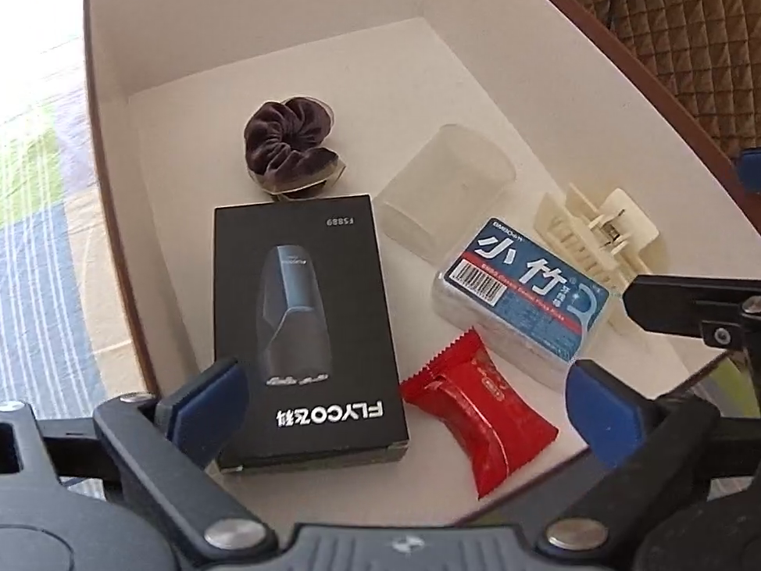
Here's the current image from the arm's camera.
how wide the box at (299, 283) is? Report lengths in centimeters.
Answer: That'd be about 7.8 centimeters.
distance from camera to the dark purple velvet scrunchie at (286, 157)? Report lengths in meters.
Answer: Around 0.314 meters.
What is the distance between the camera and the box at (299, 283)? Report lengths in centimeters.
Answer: Around 26.2 centimeters.
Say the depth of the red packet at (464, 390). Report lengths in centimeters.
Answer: Maybe 26.0 centimeters.
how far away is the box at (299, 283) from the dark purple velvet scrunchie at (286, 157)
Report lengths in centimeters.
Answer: Roughly 8.5 centimeters.
